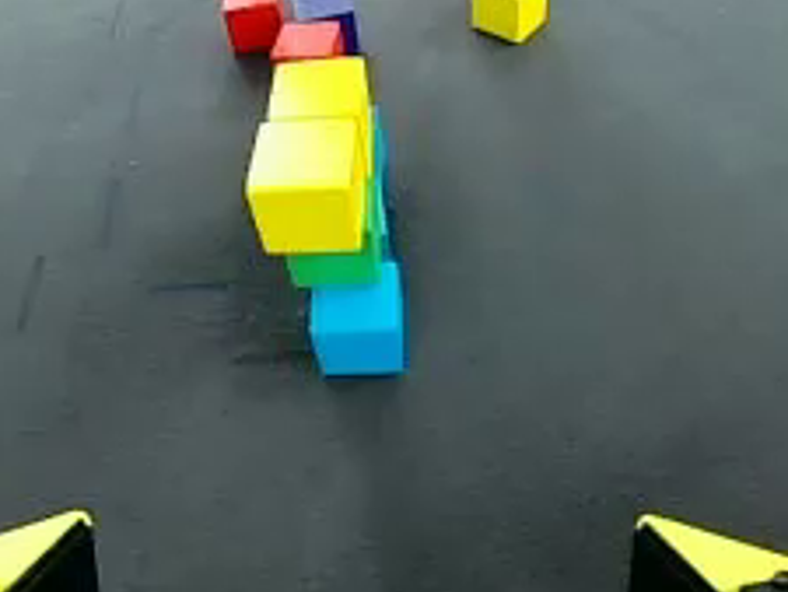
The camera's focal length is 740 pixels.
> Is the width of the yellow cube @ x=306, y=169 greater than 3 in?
No
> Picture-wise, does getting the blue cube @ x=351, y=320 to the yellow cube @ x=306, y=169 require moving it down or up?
Up
